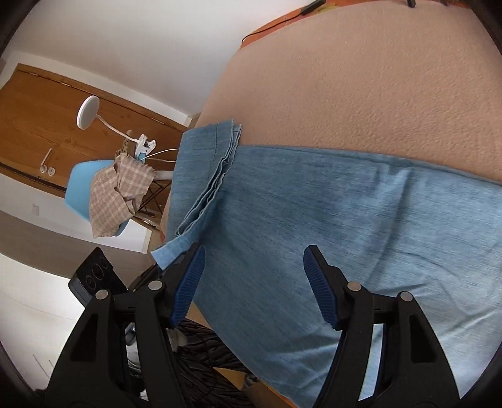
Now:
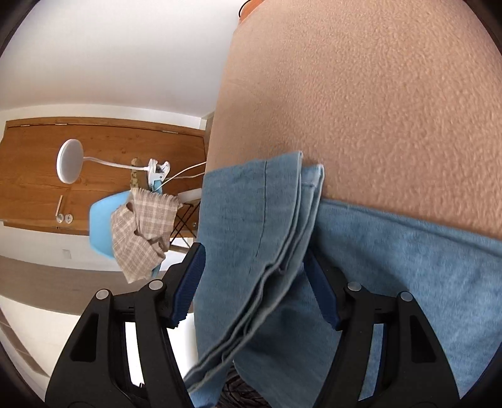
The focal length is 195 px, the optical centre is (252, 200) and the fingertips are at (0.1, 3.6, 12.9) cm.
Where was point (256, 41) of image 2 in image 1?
[245, 69]
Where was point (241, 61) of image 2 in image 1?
[229, 82]
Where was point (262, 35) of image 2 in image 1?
[251, 64]
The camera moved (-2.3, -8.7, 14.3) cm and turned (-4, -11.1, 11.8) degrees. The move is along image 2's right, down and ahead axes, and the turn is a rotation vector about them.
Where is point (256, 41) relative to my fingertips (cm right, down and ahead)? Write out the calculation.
Same point in image 1: (245, 69)
Lens distortion: too large to triangulate
Depth by eye ≈ 18.0 cm
Right of the camera ≈ 0.5 cm
Down from the camera ≈ -19.4 cm
Offset = (right, down, depth) − fingertips = (0.5, -19.4, 18.0) − (0.1, 3.6, 12.9) = (0.4, -23.0, 5.1) cm
Would closing now pinch that exact spot? no
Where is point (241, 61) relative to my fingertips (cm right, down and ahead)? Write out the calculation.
Same point in image 1: (229, 82)
Lens distortion: too large to triangulate
Depth by eye ≈ 21.3 cm
Right of the camera ≈ -1.5 cm
Down from the camera ≈ -18.5 cm
Offset = (right, down, depth) − fingertips = (-1.5, -18.5, 21.3) − (0.1, 3.6, 12.9) = (-1.6, -22.1, 8.4) cm
Would closing now pinch that exact spot? no
